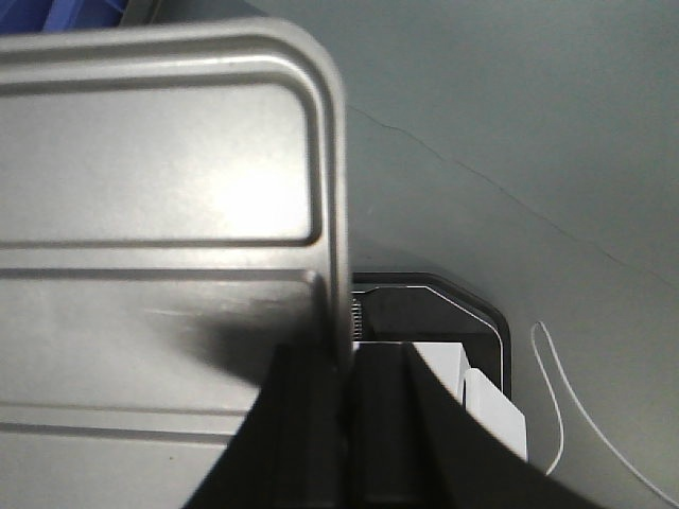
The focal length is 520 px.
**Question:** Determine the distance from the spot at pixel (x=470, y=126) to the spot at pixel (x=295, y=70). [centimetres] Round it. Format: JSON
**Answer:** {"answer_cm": 88}

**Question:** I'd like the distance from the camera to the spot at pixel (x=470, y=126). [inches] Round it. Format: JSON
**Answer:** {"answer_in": 37}

